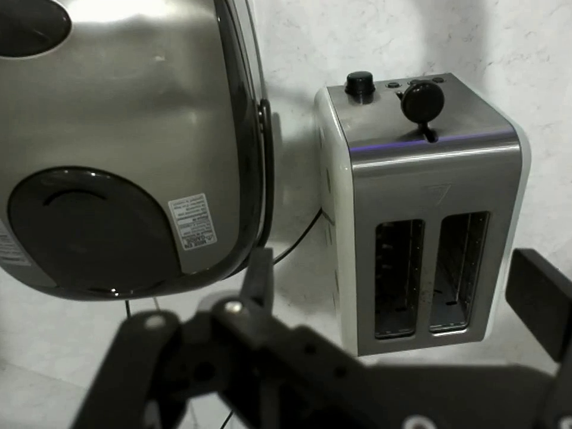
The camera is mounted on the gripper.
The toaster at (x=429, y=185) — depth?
32.6 centimeters.
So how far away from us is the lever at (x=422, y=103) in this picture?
32.3 centimeters.
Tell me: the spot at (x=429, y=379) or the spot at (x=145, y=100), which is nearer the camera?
The spot at (x=429, y=379).
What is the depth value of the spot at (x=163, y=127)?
27.2 centimeters.
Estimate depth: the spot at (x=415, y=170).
31.9 centimeters.
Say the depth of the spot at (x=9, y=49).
24.6 centimeters.
